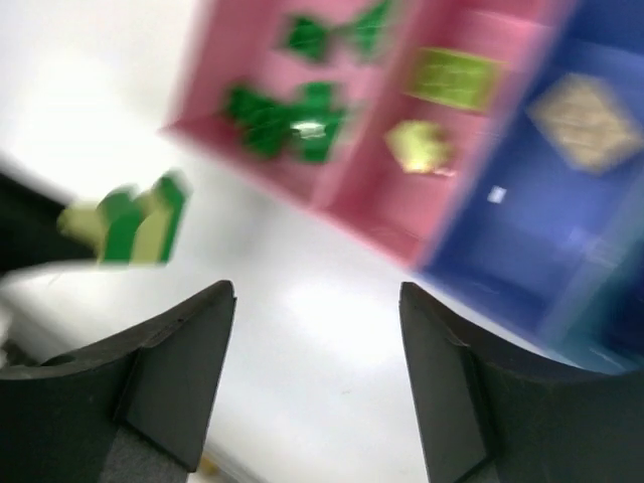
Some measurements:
> Which direction, left or right, would you tug the lime-yellow bricks to get it nearer the middle of the image?
left
> Rotate the picture 270 degrees clockwise. Does the tan brick at pixel <580, 120> end up below or above the lime-yellow bricks?
above
